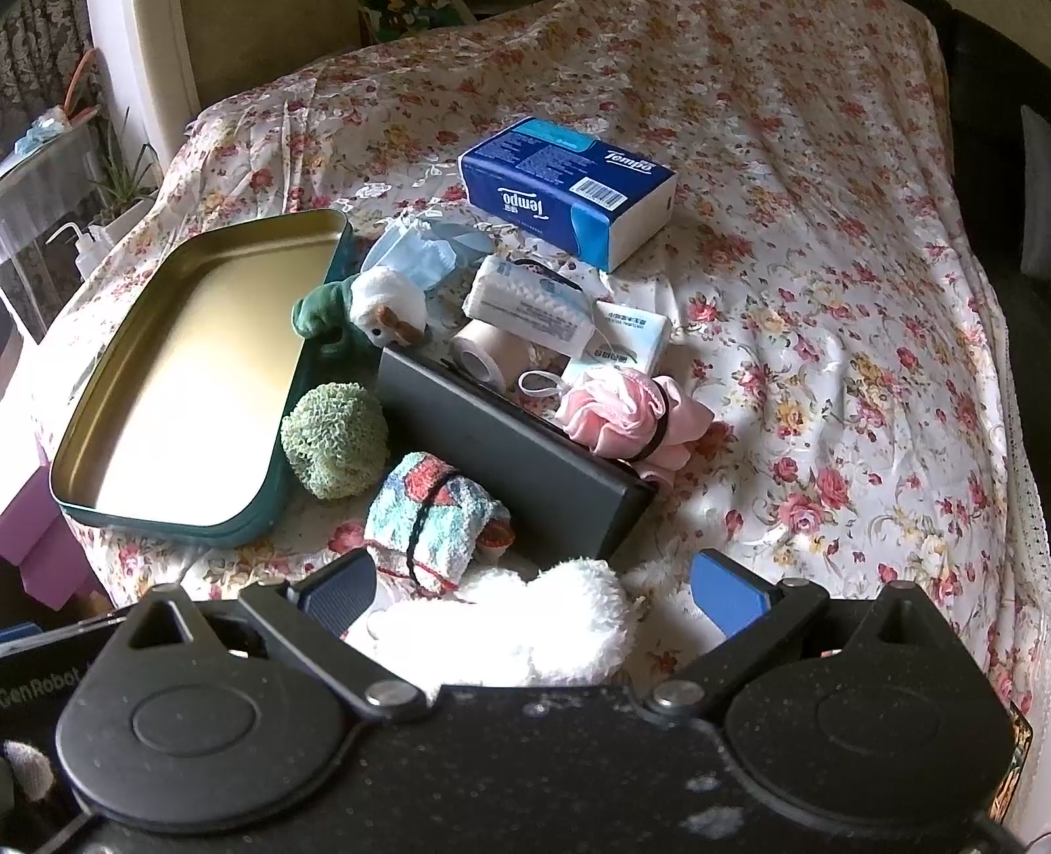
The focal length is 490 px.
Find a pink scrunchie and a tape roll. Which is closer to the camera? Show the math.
Pink scrunchie: at (611, 410), depth: about 22.8 cm
Tape roll: at (491, 354), depth: about 28.7 cm
Comparison: 22.8 < 28.7
Answer: pink scrunchie
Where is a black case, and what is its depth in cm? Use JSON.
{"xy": [575, 502], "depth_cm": 22.0}
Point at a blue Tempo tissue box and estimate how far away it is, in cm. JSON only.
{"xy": [596, 200], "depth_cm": 32.0}
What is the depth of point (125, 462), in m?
0.260
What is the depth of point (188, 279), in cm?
37.2
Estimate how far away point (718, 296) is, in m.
0.343
